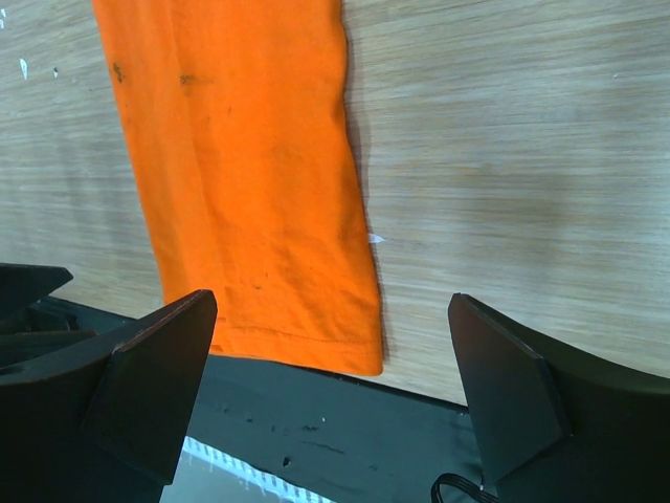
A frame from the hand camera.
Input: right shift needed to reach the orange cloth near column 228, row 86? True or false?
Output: False
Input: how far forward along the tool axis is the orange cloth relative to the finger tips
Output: About 147 millimeters
